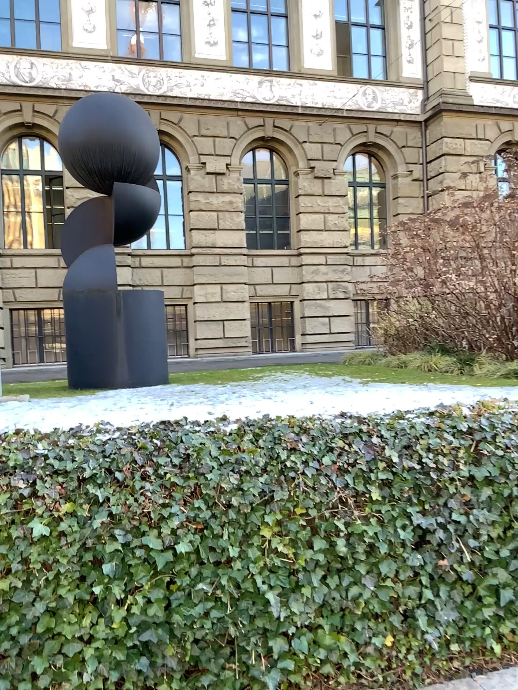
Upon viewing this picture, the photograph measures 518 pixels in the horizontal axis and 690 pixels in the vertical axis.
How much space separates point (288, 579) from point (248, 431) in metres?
0.69

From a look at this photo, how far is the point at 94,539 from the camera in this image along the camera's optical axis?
7.41ft

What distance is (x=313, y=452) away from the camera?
2.69 metres

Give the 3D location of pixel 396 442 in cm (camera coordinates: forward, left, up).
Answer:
(289, -70, -53)

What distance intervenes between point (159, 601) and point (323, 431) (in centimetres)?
110

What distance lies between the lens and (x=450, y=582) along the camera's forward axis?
2.68 metres

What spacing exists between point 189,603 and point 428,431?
1.48 metres

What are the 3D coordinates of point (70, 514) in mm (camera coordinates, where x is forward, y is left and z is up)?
(2266, 743, -702)

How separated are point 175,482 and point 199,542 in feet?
0.87

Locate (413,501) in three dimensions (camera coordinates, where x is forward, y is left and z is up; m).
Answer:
(2.72, -0.74, -0.78)

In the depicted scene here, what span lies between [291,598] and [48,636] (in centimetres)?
99

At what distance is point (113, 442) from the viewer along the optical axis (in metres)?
2.67

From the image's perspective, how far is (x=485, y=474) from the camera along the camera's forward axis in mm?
2844

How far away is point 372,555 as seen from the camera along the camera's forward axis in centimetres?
261

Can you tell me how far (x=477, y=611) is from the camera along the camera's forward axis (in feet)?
8.82

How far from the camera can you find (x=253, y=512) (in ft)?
8.14

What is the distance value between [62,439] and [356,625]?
5.09ft

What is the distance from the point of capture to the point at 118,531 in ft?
7.53
